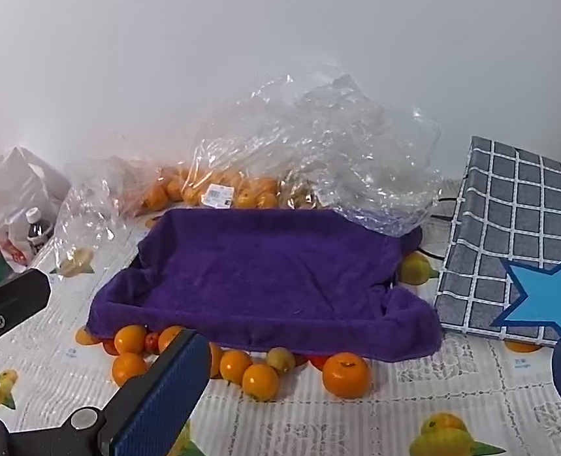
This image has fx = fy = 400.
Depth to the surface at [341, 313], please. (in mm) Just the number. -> 423
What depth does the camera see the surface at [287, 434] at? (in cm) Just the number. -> 31.8
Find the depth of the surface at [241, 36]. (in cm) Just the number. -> 61.5
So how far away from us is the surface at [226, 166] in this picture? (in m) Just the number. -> 0.658
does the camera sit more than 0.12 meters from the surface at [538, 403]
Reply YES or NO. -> YES
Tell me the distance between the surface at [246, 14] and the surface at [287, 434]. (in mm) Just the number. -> 593
